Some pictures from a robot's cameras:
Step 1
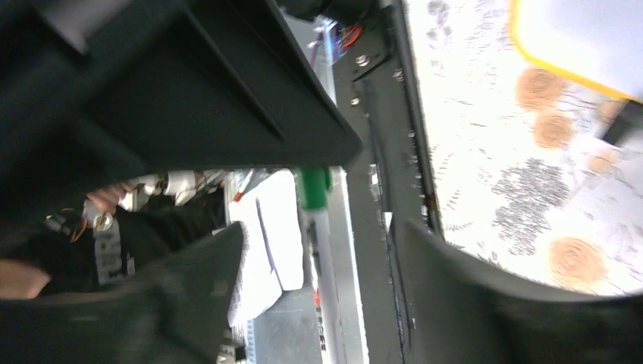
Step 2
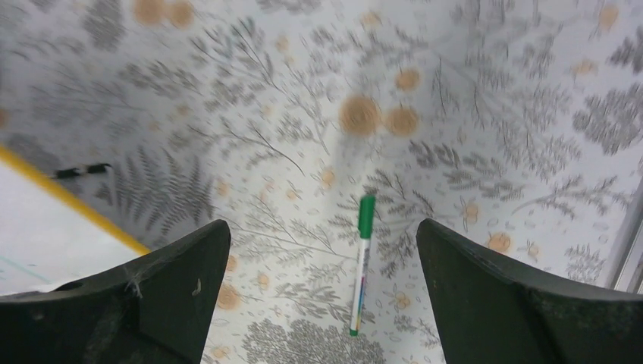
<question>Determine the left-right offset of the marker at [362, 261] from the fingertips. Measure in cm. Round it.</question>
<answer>Maybe 4 centimeters right.</answer>
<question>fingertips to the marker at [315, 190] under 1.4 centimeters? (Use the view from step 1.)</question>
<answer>nope</answer>
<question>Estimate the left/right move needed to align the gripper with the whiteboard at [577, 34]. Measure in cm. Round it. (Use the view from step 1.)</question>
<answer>Roughly 20 centimeters right.</answer>
